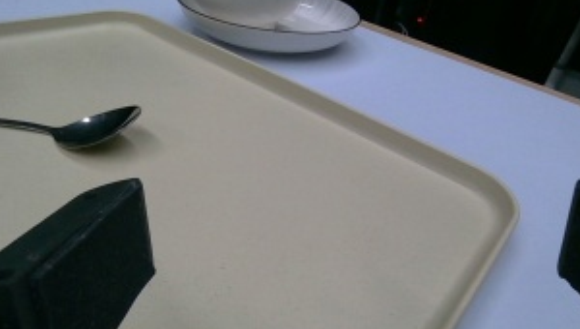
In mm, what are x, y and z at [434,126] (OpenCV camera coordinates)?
(107, -28, 306)

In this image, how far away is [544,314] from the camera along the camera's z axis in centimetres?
17.6

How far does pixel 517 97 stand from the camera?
1.219 ft

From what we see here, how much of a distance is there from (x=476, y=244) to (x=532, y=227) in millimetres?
48

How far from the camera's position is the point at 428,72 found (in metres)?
0.393

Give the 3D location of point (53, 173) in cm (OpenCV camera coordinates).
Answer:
(-11.7, 0.4, 21.5)

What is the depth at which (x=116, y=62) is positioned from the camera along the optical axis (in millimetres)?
325

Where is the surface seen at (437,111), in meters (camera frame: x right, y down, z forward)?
(0.117, -0.042, 0.327)

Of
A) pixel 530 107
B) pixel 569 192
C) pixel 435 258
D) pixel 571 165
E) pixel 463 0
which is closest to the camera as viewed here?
pixel 435 258

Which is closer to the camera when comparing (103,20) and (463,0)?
(103,20)

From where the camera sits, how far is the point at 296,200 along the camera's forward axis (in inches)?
8.54

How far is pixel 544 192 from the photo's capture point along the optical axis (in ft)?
0.827

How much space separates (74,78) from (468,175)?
0.872 ft

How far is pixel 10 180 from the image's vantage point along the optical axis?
0.208 metres

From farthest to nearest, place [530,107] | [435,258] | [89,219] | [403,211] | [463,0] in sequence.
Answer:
1. [463,0]
2. [530,107]
3. [403,211]
4. [435,258]
5. [89,219]

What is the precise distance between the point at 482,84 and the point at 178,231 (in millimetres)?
321

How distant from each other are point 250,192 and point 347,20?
269 millimetres

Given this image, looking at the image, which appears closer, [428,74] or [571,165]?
[571,165]

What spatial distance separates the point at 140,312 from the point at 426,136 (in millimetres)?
216

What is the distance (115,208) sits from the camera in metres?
0.076

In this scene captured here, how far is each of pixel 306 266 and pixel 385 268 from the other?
0.036 m

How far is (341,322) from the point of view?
0.527 ft

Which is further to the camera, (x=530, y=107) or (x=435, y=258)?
(x=530, y=107)
